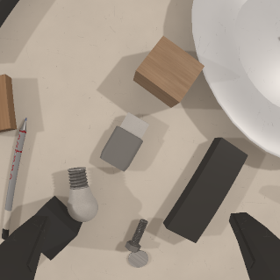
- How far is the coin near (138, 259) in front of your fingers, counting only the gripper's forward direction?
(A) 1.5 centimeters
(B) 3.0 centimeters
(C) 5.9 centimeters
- (C)
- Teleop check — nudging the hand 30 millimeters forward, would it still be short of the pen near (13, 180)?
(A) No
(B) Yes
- (B)
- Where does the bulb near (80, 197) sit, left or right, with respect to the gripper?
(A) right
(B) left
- (B)
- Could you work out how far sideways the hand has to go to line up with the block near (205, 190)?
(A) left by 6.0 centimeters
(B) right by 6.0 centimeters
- (B)
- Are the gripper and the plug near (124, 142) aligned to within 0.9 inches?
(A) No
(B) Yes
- (B)
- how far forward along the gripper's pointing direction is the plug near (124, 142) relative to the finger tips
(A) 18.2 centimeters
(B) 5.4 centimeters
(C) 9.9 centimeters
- (C)
